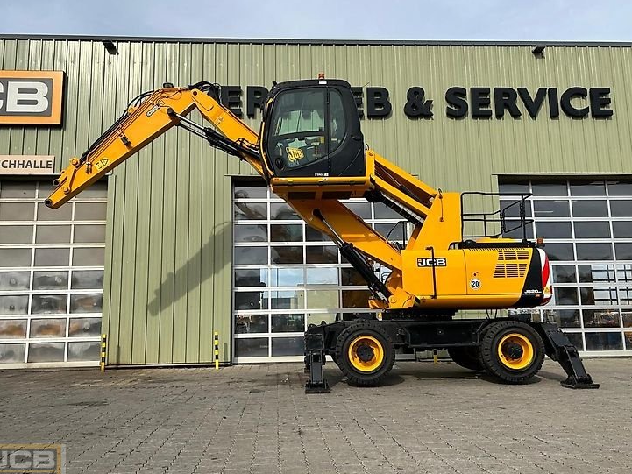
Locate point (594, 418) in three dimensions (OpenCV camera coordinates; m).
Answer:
(3.29, 2.14, 6.01)

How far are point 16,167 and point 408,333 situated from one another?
1084 centimetres

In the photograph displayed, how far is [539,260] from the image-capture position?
873 centimetres

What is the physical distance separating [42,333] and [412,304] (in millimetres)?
9625

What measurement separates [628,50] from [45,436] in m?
16.8

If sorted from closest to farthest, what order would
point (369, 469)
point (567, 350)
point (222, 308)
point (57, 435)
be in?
point (369, 469)
point (57, 435)
point (567, 350)
point (222, 308)

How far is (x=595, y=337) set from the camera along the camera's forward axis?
13634 mm

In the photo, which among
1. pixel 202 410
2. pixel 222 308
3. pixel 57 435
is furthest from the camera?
pixel 222 308

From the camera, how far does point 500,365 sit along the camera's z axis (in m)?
8.49

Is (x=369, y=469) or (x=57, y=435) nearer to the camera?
(x=369, y=469)

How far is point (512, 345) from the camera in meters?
8.63

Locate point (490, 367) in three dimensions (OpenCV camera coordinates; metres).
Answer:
(2.91, 2.18, 8.47)

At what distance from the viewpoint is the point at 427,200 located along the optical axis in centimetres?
931

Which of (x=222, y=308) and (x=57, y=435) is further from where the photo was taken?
(x=222, y=308)

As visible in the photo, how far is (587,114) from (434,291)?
9.02 meters

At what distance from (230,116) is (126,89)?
532 centimetres

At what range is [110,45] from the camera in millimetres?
13459

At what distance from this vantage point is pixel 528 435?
16.9 feet

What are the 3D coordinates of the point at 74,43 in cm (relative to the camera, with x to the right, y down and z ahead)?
(-649, -521, 1364)

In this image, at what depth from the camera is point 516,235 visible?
1421 cm

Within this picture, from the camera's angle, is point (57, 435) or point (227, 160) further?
point (227, 160)

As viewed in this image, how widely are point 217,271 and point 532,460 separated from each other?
31.1ft

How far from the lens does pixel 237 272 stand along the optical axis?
13.1 m
